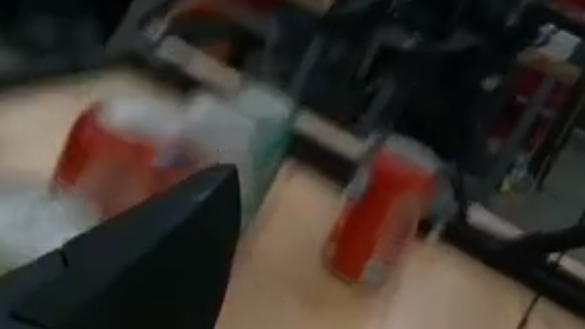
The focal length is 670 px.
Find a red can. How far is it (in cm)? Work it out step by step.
Pixel: (395, 183)
Opposite edges: (346, 280), (415, 143)
Span in the image = sqrt((415 - 346)**2 + (280 - 143)**2) = 153 px
Actual span ~ 13.2 cm
Depth = focal length * actual span / span in the image = 670 * 13.2 / 153 = 57.8 cm
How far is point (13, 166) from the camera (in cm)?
50.4
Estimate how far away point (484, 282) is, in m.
0.725
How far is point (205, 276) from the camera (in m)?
0.091
